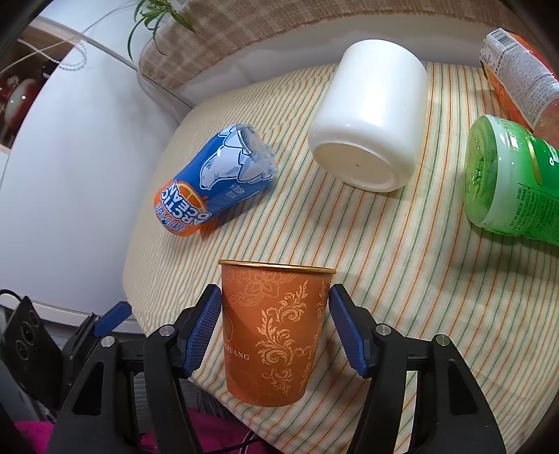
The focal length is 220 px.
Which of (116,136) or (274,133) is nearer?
(274,133)

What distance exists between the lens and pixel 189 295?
8.65 inches

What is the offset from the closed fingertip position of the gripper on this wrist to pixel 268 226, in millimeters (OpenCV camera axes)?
(-7, -42, 56)

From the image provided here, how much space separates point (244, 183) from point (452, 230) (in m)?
0.156

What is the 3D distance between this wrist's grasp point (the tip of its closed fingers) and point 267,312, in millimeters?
37

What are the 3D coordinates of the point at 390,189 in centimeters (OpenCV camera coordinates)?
(7.4, -2.8, 12.2)

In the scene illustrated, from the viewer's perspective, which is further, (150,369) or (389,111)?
(389,111)

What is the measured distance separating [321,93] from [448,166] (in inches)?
6.20

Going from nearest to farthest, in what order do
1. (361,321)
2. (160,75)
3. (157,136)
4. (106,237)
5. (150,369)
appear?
(150,369) < (361,321) < (160,75) < (106,237) < (157,136)

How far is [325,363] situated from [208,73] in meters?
0.476

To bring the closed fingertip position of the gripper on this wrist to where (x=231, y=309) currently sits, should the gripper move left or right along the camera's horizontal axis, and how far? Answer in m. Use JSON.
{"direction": "left", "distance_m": 0.023}

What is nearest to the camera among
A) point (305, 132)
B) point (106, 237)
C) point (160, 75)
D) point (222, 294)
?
point (222, 294)

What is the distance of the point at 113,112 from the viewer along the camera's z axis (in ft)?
1.063

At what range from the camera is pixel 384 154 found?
9.0 centimetres

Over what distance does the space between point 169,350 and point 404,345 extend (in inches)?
3.49

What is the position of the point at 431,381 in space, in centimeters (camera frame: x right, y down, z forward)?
(5.4, 5.2, 4.6)

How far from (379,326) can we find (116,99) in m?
0.586

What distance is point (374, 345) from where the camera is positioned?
2.68 inches

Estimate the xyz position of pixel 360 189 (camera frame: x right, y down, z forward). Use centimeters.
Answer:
(6.2, -3.1, 14.7)

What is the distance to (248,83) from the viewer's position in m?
0.330

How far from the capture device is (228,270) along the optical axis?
0.349 ft

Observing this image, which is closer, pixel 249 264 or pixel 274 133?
pixel 249 264

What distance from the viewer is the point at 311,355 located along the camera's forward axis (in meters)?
0.105

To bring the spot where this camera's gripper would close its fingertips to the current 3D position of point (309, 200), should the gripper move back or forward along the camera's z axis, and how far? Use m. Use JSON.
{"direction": "forward", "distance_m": 0.041}

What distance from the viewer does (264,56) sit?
0.252 meters

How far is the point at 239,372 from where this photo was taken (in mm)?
97

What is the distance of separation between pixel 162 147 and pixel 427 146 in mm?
541
